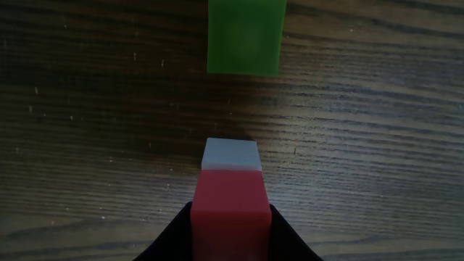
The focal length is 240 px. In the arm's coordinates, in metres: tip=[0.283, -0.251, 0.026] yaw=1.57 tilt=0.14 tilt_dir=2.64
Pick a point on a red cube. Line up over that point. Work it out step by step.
Red cube: at (230, 196)
Going straight down, the gripper lands at: (227, 218)
Offset right in the picture ~ 0.001 m
Offset up in the picture ~ 0.017 m
Picture right, in the arm's axes = (cos(yaw), sin(yaw)) = (cos(1.57), sin(1.57)) = (0.001, 1.000)
Picture up, in the arm's axes = (-sin(yaw), cos(yaw)) = (-1.000, 0.001)
Move = offset right * picture right + offset up * picture up = 0.001 * (0.001, 1.000) + 0.017 * (-1.000, 0.001) = (-0.017, 0.001) m
New position = tip + move = (0.283, -0.251) + (-0.017, 0.001) = (0.266, -0.250) m
Length of the move = sqrt((-0.017)**2 + 0.001**2) = 0.017 m
Lined up before the move (within 0.02 m)? 0.017 < 0.02, so yes
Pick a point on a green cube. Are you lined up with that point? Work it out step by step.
Green cube: at (246, 36)
Going straight down, the gripper lands at: (227, 218)
Offset right in the picture ~ 0.007 m
Offset up in the picture ~ 0.070 m
Picture right, in the arm's axes = (cos(yaw), sin(yaw)) = (cos(1.57), sin(1.57)) = (0.001, 1.000)
Picture up, in the arm's axes = (-sin(yaw), cos(yaw)) = (-1.000, 0.001)
Move = offset right * picture right + offset up * picture up = 0.007 * (0.001, 1.000) + 0.070 * (-1.000, 0.001) = (-0.070, 0.007) m
New position = tip + move = (0.283, -0.251) + (-0.070, 0.007) = (0.213, -0.244) m
Length of the move = sqrt((-0.070)**2 + 0.007**2) = 0.070 m
Lined up (within 0.02 m)? 0.070 >= 0.02, so no
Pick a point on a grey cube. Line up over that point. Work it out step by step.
Grey cube: at (230, 154)
Going straight down, the gripper lands at: (227, 218)
Offset right in the picture ~ 0.002 m
Offset up in the picture ~ 0.019 m
Picture right, in the arm's axes = (cos(yaw), sin(yaw)) = (cos(1.57), sin(1.57)) = (0.001, 1.000)
Picture up, in the arm's axes = (-sin(yaw), cos(yaw)) = (-1.000, 0.001)
Move = offset right * picture right + offset up * picture up = 0.002 * (0.001, 1.000) + 0.019 * (-1.000, 0.001) = (-0.019, 0.002) m
New position = tip + move = (0.283, -0.251) + (-0.019, 0.002) = (0.264, -0.249) m
Length of the move = sqrt((-0.019)**2 + 0.002**2) = 0.019 m
Lined up before the move (within 0.02 m)? 0.019 < 0.02, so yes
